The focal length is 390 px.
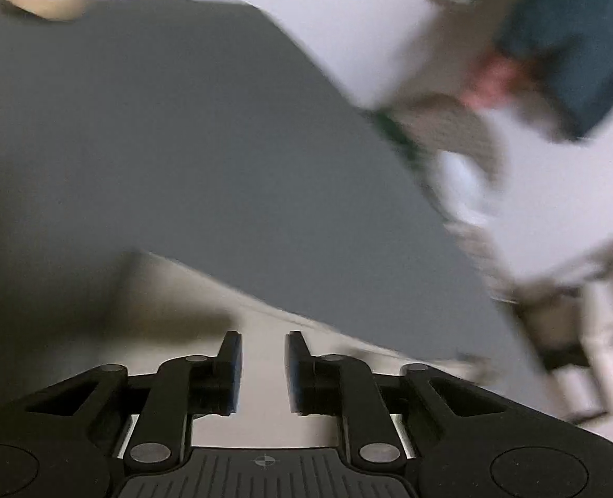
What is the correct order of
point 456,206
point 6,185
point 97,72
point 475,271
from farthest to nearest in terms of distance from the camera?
point 456,206
point 475,271
point 97,72
point 6,185

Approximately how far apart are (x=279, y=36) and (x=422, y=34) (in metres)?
0.92

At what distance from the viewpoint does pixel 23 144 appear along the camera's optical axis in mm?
144

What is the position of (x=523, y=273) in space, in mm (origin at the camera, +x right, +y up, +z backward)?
(888, -98, -1435)

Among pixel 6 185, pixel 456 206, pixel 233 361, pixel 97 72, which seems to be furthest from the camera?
pixel 456 206

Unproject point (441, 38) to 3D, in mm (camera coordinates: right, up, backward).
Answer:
(490, 728, -1184)

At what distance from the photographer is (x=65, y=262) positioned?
139 millimetres

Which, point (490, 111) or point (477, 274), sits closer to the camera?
point (477, 274)

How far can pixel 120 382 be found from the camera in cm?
8.1

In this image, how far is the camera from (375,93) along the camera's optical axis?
1.35 meters

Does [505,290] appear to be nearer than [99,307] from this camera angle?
No

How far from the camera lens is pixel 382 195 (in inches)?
13.02

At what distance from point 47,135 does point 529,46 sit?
36.41 inches

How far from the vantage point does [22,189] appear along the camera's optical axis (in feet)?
0.45

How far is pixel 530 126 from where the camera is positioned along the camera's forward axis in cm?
121.2

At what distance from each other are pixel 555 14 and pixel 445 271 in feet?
2.45

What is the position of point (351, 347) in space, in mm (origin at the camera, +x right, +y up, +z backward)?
(26, -55, -217)

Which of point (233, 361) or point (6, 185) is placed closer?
point (233, 361)

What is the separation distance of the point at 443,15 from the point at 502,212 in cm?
76.4

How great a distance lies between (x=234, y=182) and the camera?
22.3cm

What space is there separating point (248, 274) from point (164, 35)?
18.7cm

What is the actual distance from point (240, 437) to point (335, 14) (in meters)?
0.74

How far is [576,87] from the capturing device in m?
0.78
